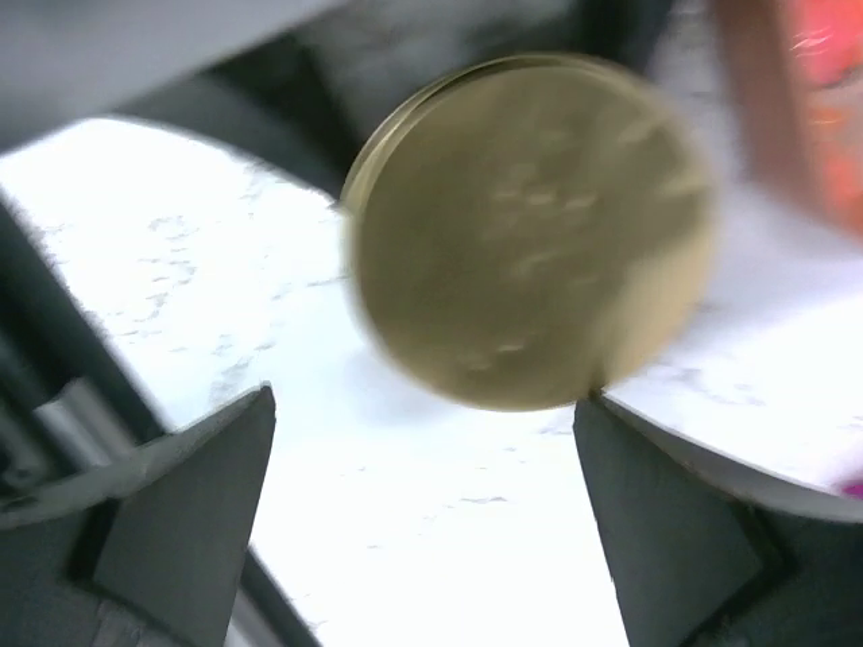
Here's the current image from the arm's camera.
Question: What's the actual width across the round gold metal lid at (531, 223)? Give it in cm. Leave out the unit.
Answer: 7.8

